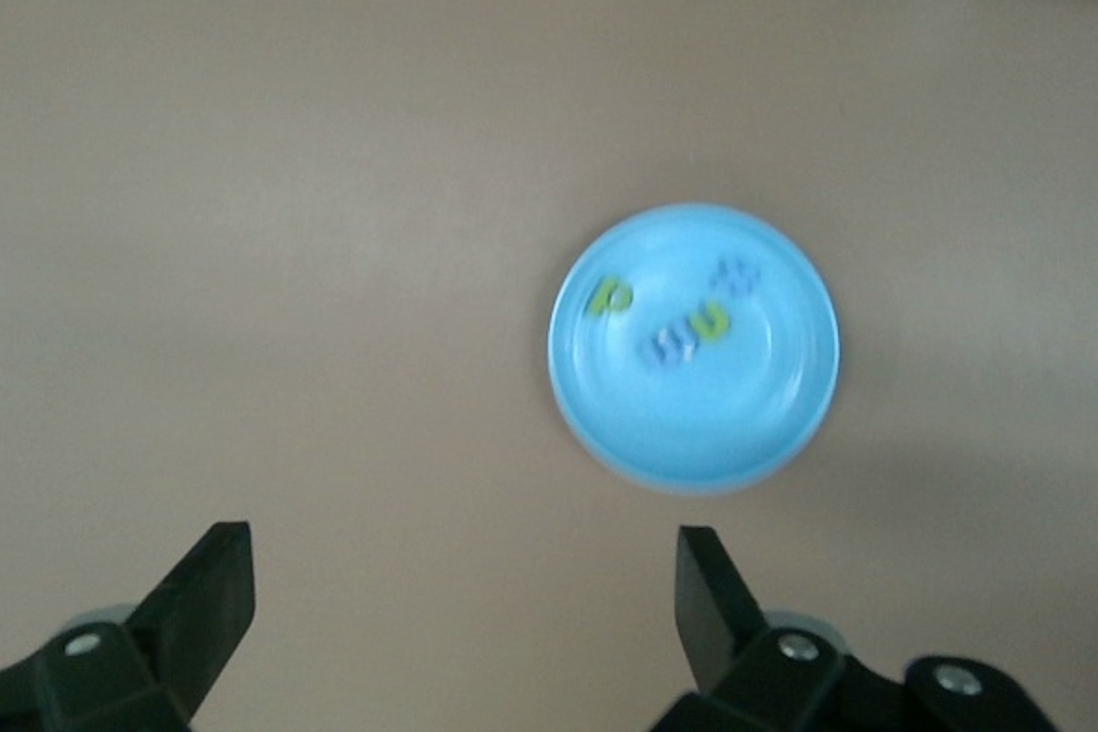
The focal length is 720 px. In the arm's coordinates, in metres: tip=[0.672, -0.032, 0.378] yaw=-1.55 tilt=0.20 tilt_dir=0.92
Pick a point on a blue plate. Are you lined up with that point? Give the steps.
Blue plate: pixel (695, 324)
Going straight down, the gripper lands at: (574, 393)
Offset right in the picture ~ 0.089 m
Offset up in the picture ~ 0.049 m
Picture right, in the arm's axes = (cos(yaw), sin(yaw)) = (cos(-1.55), sin(-1.55)) = (0.021, -1.000)
Picture up, in the arm's axes = (-sin(yaw), cos(yaw)) = (1.000, 0.021)
Move = offset right * picture right + offset up * picture up = 0.089 * (0.021, -1.000) + 0.049 * (1.000, 0.021) = (0.051, -0.088) m
Goal = tip + move = (0.672, -0.032) + (0.051, -0.088) = (0.723, -0.120) m
Length of the move = sqrt(0.051**2 + (-0.088)**2) = 0.102 m
Lined up (within 0.02 m)? 0.102 >= 0.02, so no
